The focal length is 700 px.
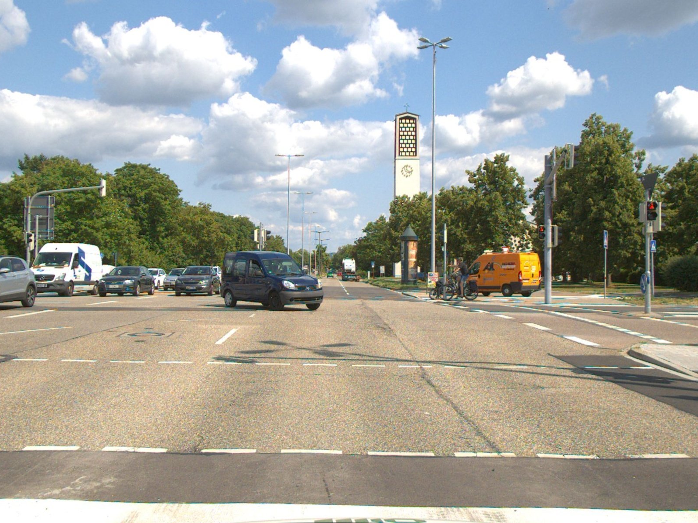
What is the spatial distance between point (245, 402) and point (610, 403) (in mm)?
3949

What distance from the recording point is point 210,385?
331 inches

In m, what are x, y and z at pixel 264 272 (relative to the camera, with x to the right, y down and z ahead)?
(-2.64, 0.31, 21.93)

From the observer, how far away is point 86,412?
6.78m

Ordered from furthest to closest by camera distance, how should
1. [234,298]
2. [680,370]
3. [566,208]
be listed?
[566,208] → [234,298] → [680,370]

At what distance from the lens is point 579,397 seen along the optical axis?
8.09 m

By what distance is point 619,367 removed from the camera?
1039 centimetres

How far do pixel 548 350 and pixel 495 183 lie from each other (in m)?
44.3

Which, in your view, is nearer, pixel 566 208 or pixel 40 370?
pixel 40 370

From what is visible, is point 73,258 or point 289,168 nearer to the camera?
point 73,258

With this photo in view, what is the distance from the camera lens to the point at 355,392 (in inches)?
322

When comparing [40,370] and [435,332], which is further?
[435,332]

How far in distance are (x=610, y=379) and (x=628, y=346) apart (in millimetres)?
3692

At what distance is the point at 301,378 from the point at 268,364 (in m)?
1.27

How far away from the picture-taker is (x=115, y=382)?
8.49 meters

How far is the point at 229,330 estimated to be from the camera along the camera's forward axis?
582 inches

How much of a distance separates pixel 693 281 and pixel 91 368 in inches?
1589

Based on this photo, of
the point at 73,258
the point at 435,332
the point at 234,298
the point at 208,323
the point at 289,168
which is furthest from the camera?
the point at 289,168

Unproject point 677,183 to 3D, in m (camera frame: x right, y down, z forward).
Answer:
(27.14, -6.15, 58.83)

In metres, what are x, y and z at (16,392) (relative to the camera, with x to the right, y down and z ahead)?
(-3.73, 1.40, 7.82)

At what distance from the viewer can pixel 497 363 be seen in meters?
10.7

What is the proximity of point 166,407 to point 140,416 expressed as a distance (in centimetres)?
37

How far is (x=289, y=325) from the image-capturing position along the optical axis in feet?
53.0
